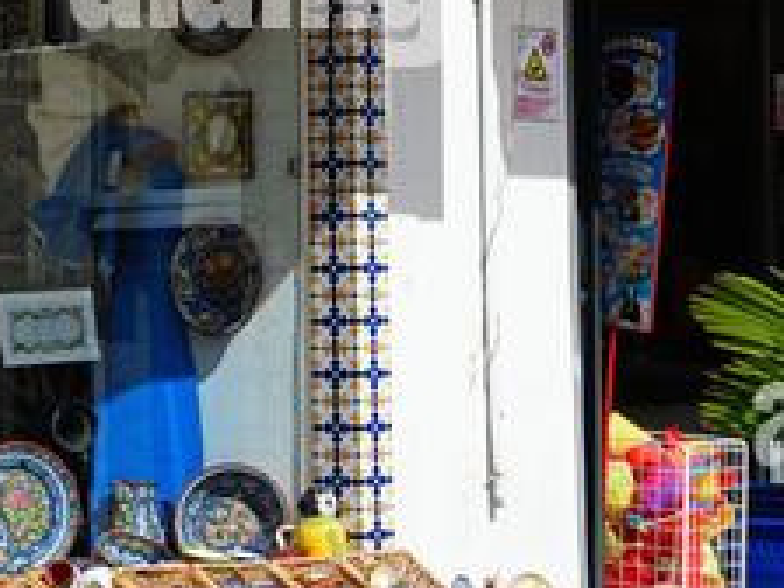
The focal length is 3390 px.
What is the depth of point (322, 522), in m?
10.945
